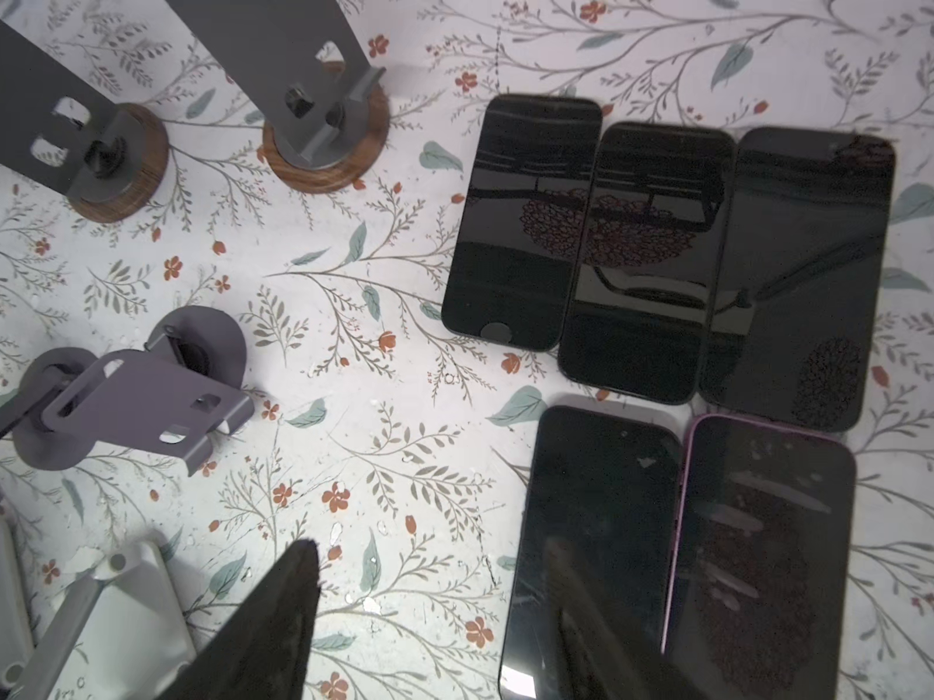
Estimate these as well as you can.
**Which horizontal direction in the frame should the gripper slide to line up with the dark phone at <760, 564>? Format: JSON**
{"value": "right"}

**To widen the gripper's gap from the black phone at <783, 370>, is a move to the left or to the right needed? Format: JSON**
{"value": "left"}

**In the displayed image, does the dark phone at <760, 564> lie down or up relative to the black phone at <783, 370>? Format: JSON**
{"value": "down"}

